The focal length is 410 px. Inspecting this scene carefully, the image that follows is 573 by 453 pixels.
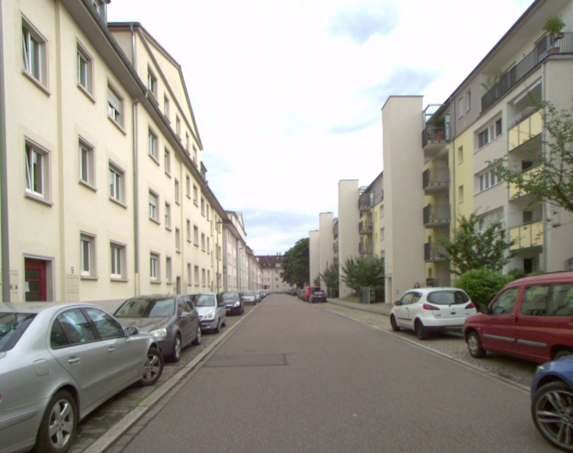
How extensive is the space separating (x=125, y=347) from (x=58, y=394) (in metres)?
1.80

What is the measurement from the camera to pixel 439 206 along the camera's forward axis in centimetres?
3364

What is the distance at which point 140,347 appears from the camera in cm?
593

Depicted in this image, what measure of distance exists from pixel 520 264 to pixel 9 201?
24.1 m

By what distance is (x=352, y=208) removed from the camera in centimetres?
5710

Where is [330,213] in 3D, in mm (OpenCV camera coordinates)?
(8668, -2200, 81444)

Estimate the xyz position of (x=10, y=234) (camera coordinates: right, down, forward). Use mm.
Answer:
(-6492, 184, 9464)

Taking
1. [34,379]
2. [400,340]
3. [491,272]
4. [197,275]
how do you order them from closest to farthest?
[34,379]
[400,340]
[491,272]
[197,275]

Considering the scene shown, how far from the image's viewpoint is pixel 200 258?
32057mm

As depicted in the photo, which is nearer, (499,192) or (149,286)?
(149,286)

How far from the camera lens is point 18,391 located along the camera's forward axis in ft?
10.0

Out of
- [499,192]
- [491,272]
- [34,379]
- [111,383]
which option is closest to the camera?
[34,379]

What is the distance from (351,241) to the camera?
56443mm

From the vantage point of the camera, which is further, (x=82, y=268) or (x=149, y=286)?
(x=149, y=286)

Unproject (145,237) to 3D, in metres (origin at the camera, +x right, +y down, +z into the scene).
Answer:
(-6.52, 0.52, 18.75)

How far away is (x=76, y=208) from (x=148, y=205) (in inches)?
268

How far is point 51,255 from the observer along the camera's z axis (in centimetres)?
1135

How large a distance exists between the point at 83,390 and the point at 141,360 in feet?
5.87

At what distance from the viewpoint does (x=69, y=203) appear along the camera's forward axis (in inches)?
488

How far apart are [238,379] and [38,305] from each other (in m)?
7.00

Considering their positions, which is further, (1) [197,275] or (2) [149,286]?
(1) [197,275]

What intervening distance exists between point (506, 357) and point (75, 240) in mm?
12031

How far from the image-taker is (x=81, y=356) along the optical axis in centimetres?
441
